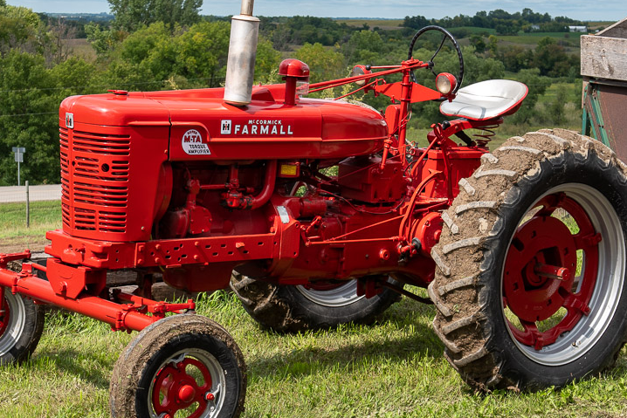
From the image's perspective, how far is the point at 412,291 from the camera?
9.16 m

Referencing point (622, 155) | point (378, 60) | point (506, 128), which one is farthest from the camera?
point (506, 128)

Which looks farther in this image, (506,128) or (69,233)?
(506,128)

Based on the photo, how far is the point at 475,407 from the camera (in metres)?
5.37

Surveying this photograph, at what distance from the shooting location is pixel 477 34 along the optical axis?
1663 inches

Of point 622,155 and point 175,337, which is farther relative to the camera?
point 622,155

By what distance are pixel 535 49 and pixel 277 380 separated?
37971mm

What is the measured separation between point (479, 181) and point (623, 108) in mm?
2737

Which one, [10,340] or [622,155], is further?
[622,155]

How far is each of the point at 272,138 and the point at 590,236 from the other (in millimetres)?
2061

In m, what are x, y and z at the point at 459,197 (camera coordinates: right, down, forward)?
(0.81, -0.06, 5.56)

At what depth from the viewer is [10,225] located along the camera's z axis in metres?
30.1

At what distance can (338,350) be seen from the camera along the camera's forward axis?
670cm

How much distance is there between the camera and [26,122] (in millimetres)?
55309

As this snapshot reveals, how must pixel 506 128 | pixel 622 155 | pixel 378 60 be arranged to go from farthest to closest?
pixel 506 128 → pixel 378 60 → pixel 622 155

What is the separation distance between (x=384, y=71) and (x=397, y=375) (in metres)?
1.87

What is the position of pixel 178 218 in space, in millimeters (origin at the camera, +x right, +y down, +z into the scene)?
(-713, 51, 5320)

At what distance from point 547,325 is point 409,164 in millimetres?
1485

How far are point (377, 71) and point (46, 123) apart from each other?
52.0 metres

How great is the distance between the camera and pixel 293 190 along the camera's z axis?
582cm

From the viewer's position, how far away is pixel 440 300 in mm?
5377

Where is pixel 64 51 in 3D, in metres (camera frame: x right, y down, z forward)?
(-18.84, -11.88, 75.87)

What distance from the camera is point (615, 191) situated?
5.90m
